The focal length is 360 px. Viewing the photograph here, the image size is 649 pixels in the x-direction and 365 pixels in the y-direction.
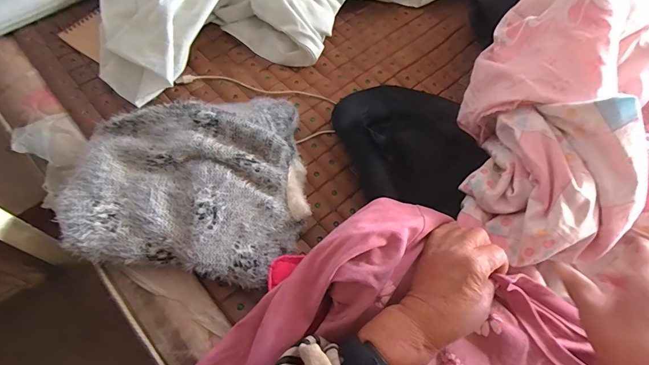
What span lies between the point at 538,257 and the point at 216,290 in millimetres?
368

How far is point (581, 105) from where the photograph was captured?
0.384 m

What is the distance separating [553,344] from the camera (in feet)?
1.277

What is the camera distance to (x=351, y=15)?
69.2 cm

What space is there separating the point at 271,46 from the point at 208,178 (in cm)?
29.9

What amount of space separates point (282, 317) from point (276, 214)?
0.118 metres

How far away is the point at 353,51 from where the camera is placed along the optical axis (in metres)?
0.639

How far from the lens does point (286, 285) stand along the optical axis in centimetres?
39.2

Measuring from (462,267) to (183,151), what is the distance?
1.111 ft

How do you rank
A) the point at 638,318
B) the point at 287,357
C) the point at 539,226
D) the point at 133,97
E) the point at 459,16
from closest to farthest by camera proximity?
the point at 638,318, the point at 287,357, the point at 539,226, the point at 133,97, the point at 459,16

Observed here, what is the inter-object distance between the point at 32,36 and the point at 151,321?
52.5cm

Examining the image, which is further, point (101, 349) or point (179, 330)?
point (101, 349)

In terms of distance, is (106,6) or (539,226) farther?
(106,6)

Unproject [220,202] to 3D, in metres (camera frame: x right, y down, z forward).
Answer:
(-0.122, 0.023, 0.422)

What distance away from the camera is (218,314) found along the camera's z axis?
41.6 cm

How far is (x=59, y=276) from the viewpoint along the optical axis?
105.4 centimetres

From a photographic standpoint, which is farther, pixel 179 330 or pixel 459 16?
pixel 459 16

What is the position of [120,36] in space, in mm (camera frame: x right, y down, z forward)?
(-307, -220, 537)

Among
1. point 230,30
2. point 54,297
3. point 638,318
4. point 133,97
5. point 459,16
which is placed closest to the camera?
point 638,318

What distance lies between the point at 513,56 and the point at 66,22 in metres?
0.709

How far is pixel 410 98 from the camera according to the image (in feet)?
1.968

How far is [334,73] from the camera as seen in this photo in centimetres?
60.9

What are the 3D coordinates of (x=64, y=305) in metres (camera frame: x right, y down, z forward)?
(-0.794, 0.375, 1.093)
